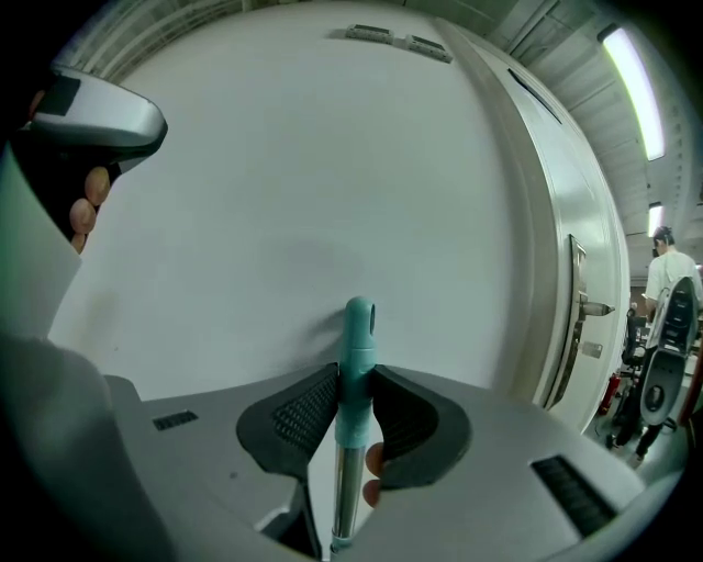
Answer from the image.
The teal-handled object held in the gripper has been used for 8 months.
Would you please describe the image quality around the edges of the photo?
The edges are strongly curved by a fisheye lens and fade to black in the corners.

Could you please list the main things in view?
Gripper jaws, teal-and-silver handle, white wall, door, ceiling lights, person, fingers

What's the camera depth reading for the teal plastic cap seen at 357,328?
About 9.7 cm.

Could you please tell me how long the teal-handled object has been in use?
The teal-handled object has been in use for 8 months.

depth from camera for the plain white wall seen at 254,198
The plain white wall seen at 254,198 sits about 10.8 cm away.

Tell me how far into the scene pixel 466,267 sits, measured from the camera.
About 12.8 cm.

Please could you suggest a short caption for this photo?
Gripper holding a teal handle by a white wall

